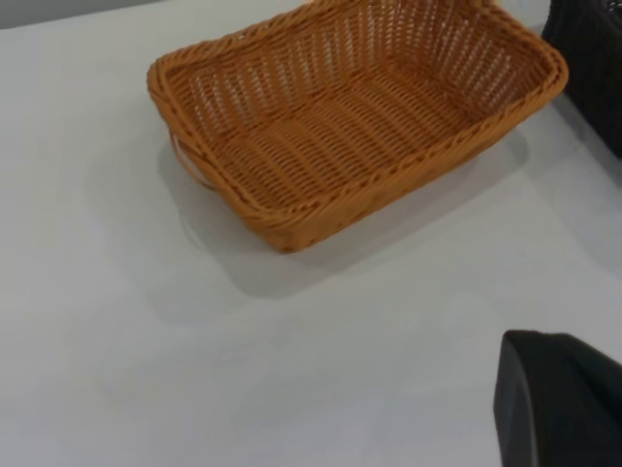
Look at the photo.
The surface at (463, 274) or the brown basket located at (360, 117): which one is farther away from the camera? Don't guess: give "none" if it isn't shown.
brown basket located at (360, 117)
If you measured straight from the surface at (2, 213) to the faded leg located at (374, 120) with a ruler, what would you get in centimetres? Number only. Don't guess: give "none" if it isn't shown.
none
